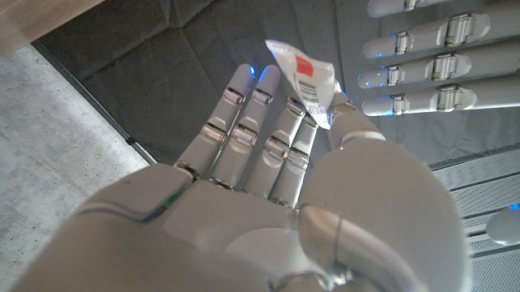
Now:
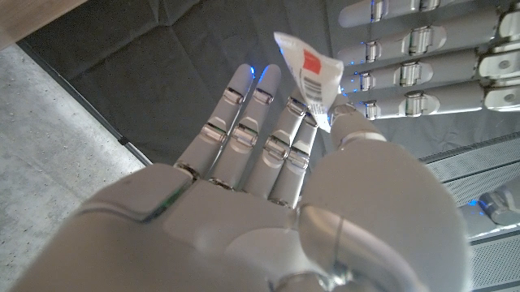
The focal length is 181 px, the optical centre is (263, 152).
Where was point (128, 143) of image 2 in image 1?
[135, 143]
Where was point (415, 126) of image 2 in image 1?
[424, 131]
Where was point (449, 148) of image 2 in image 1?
[461, 154]
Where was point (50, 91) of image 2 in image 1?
[62, 90]
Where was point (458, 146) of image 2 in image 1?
[470, 153]
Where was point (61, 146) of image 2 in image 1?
[70, 144]
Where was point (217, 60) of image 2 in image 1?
[225, 62]
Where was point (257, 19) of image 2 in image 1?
[266, 22]
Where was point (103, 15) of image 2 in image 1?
[116, 16]
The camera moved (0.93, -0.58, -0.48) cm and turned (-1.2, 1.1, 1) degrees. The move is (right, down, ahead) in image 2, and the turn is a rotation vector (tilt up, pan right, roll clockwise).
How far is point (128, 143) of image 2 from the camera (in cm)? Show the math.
Match in image 1: (135, 143)
Lens distortion: small
Corrected for the turn = (135, 143) rotated by (1.2, -1.1, -1) degrees = (129, 141)
Parallax in y = 141 - 143 = -2 px, too small to triangulate
Estimated depth: about 68.9 cm
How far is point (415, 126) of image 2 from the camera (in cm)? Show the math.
Match in image 1: (424, 131)
Lens distortion: small
Corrected for the turn = (424, 131) rotated by (1.2, -1.1, -1) degrees = (418, 125)
Parallax in x = 418 - 415 = 3 px, too small to triangulate
Estimated depth: about 67.5 cm
